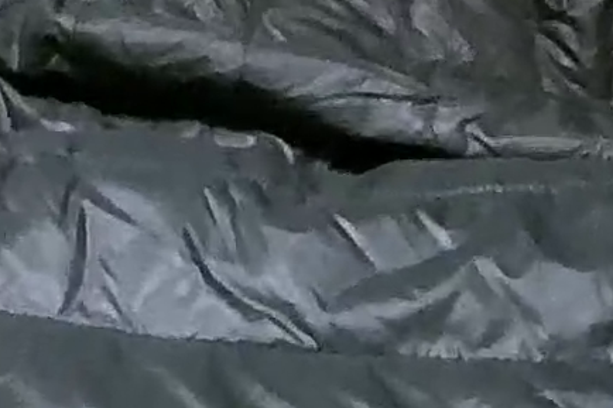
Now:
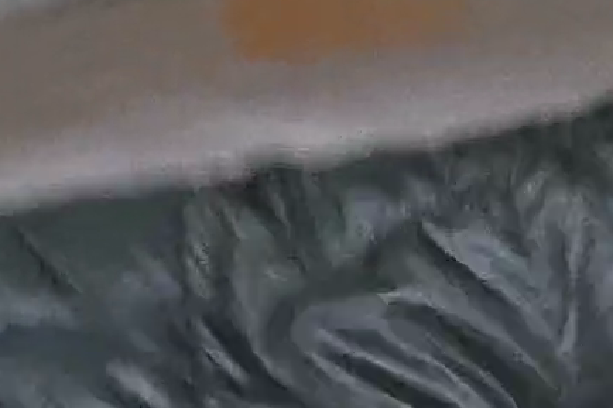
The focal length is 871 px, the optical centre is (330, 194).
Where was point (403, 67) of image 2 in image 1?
out of view
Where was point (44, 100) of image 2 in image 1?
out of view
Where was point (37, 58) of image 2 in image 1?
out of view
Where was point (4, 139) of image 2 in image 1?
out of view
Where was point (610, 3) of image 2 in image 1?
out of view
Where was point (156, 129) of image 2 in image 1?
out of view
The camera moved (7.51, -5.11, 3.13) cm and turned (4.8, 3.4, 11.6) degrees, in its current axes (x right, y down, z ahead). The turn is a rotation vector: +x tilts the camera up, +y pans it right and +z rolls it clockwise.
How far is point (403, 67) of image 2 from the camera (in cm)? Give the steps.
In image 1: out of view, so can't triangulate
Estimated depth ≈ 38.9 cm
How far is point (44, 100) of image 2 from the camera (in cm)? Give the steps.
In image 1: out of view, so can't triangulate
Estimated depth ≈ 40.9 cm
